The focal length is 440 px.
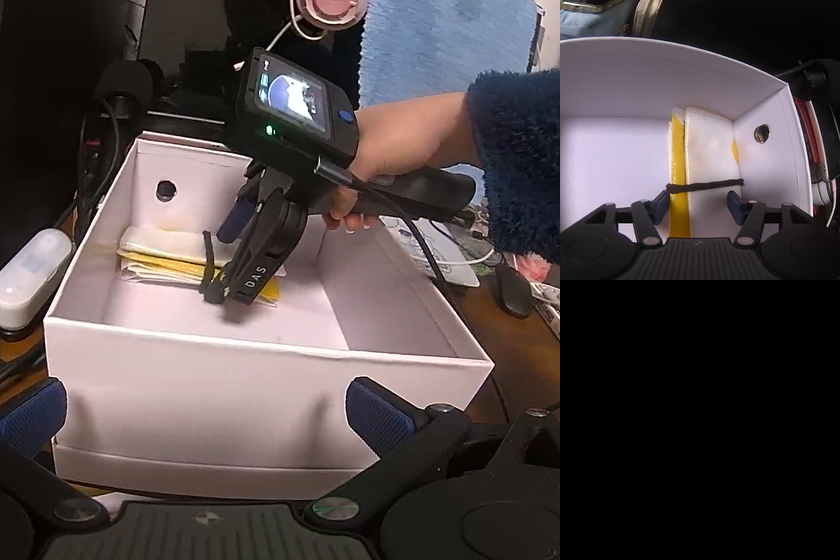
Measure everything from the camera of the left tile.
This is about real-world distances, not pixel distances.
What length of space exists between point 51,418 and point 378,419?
9.7 centimetres

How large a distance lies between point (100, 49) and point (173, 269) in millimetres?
270

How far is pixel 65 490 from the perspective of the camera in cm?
6.0

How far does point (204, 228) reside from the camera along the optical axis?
0.431 m

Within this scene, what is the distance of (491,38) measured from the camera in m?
0.540

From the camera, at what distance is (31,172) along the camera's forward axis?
323mm

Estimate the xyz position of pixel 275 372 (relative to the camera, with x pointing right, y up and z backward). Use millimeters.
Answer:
(-1, -36, -171)

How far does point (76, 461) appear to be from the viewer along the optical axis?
182 mm

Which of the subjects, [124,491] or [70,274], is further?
[124,491]

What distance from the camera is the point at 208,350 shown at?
161 millimetres

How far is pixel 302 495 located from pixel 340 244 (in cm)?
24.9

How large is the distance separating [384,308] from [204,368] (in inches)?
7.41

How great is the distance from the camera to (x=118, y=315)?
0.327 metres

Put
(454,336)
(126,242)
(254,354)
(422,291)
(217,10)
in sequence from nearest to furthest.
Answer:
(254,354)
(454,336)
(422,291)
(126,242)
(217,10)

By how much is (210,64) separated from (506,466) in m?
0.558

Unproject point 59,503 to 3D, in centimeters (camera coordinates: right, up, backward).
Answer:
(-3.3, -3.6, -5.6)

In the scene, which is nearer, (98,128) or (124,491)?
(124,491)

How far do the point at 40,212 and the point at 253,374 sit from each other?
0.989 ft

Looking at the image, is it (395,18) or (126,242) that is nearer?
(126,242)

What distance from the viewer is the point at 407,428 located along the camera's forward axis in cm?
10.6

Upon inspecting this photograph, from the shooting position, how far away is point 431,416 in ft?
0.338

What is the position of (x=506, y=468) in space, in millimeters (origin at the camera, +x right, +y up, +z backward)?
(45, -35, -71)

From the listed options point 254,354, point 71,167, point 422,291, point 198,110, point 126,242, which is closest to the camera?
point 254,354
